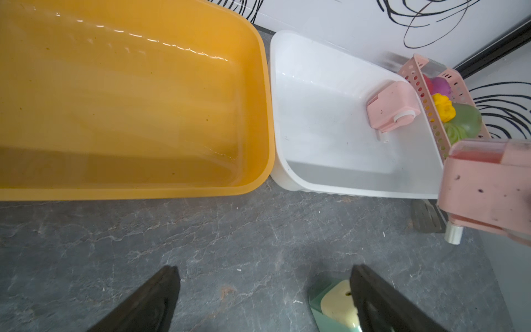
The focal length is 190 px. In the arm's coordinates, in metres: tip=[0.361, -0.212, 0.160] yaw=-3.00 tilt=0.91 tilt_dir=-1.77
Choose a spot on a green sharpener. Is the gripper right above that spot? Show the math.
Green sharpener: pixel (333, 307)
Spot straight below the gripper: (213, 256)
Offset right in the image ≈ 0.129 m
Offset up in the image ≈ -0.050 m
Image right, in the arm's axes = (cos(yaw), sin(yaw)) = (cos(-3.00), sin(-3.00)) = (-0.990, -0.141)
Image up, in the arm's axes = (-sin(yaw), cos(yaw)) = (0.141, -0.990)
Move = offset right × image right + offset up × image up = 0.129 × (-0.990, -0.141) + (-0.050) × (0.141, -0.990) = (-0.135, 0.031) m
New position = tip + move = (0.361, -0.212) + (-0.135, 0.031) = (0.226, -0.181) m
Length of the move = √((-0.135)² + 0.031²) = 0.139 m
Lined up (within 0.02 m)? 0.139 ≥ 0.02, so no
